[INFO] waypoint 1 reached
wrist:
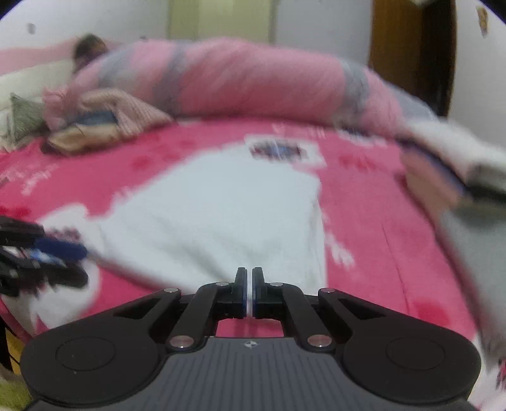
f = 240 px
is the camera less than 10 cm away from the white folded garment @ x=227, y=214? no
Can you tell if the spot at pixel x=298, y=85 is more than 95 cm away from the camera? no
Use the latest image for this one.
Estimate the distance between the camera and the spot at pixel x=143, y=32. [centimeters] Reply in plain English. From where the picture was taken, the spot at pixel x=143, y=32 is about 144.6 cm away.
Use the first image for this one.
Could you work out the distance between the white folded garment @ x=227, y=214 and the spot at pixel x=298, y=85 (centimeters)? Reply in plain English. Straight-line distance, the white folded garment @ x=227, y=214 to the spot at pixel x=298, y=85: 62.0 cm.
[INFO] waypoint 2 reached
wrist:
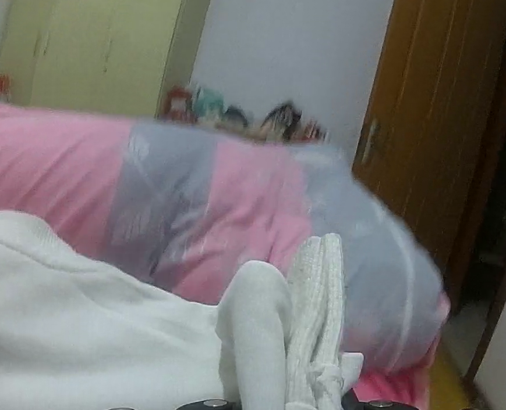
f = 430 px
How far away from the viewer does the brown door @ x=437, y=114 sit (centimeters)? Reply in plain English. Relative to the camera, the brown door @ x=437, y=114 sits at a depth of 194.9 cm.
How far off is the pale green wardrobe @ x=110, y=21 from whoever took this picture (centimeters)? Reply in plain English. From the look of it, the pale green wardrobe @ x=110, y=21 is 187.2 cm from the camera.
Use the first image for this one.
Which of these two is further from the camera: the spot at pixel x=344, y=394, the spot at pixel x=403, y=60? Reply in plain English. Of the two, the spot at pixel x=344, y=394 and the spot at pixel x=403, y=60, the farther is the spot at pixel x=403, y=60.
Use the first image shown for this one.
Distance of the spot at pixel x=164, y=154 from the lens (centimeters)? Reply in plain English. From the lens, the spot at pixel x=164, y=154 is about 52.5 cm away.
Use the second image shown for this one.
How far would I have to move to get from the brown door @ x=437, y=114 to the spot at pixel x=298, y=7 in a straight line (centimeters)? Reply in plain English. Going straight from the brown door @ x=437, y=114 to the spot at pixel x=298, y=7 covers 91.2 cm.
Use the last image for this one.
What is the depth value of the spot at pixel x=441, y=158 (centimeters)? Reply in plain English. Looking through the camera, the spot at pixel x=441, y=158 is about 202.3 cm away.
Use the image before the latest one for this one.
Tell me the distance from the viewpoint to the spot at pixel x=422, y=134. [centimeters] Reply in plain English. Along the camera's viewing axis, the spot at pixel x=422, y=134 is 33.2 cm out.
